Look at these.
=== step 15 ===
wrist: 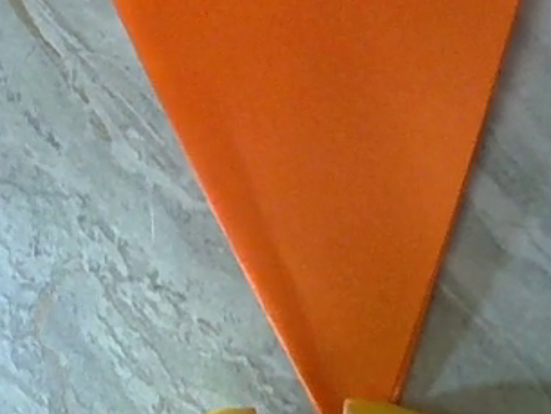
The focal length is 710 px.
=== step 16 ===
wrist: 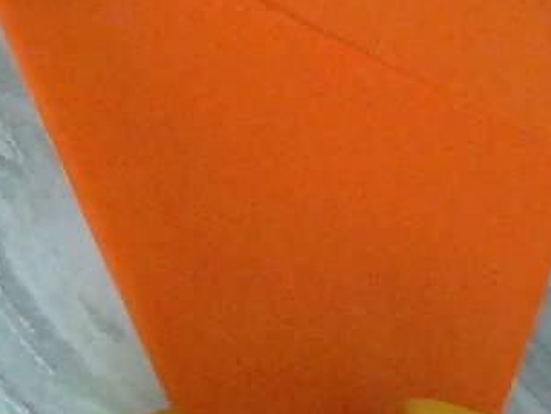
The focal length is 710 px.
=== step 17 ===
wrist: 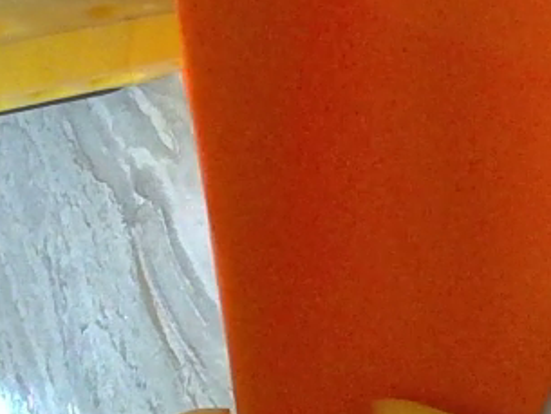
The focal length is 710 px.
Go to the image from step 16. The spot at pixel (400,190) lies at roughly 100 mm from the camera.
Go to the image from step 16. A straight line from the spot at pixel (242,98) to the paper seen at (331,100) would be 13 mm long.
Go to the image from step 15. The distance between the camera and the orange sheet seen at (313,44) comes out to 84 mm.
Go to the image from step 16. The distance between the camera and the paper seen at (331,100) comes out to 99 mm.
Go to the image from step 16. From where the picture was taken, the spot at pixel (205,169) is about 97 mm away.
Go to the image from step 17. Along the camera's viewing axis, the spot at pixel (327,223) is 90 mm out.
